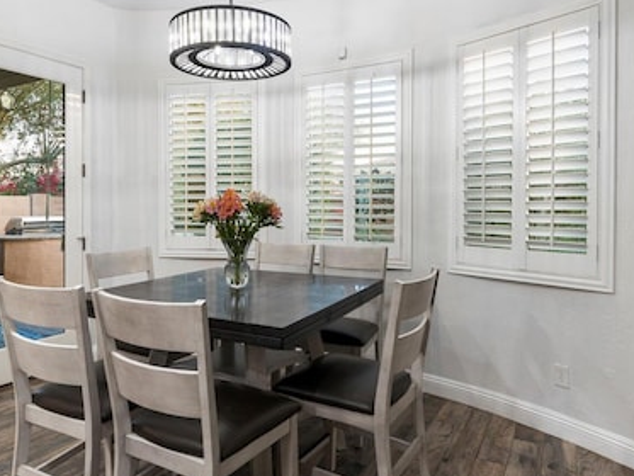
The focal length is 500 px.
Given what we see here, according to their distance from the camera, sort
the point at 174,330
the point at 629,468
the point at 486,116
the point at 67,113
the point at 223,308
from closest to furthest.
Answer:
the point at 174,330, the point at 223,308, the point at 629,468, the point at 486,116, the point at 67,113

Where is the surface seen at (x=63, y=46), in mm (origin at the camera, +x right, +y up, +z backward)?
(-1994, 1506, -3735)

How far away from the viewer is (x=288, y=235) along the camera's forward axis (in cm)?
404

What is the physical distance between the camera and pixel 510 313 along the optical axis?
312 centimetres

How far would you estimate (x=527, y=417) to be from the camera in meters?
3.08

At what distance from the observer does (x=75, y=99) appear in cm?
386

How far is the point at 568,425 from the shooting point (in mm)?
2902

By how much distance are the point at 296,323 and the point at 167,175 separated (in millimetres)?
2865

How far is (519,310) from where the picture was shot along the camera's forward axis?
10.1 ft

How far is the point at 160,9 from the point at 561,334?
12.8 feet

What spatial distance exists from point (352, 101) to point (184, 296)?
2068 mm

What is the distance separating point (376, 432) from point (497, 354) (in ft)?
5.14

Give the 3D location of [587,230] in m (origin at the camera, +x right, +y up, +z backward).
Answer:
(1.43, 0.05, -2.74)

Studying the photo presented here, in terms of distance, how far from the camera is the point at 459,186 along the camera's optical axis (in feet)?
10.8

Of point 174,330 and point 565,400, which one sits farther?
point 565,400

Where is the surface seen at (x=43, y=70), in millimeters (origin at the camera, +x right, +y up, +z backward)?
(-2078, 1273, -3604)

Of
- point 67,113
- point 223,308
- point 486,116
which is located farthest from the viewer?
point 67,113

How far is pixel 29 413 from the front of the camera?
6.25 ft

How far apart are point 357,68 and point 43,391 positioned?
2881mm

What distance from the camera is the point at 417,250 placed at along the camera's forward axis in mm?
3521

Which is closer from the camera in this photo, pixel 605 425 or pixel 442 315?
pixel 605 425

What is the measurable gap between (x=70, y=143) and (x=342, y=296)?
2.80 meters

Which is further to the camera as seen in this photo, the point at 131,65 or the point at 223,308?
the point at 131,65
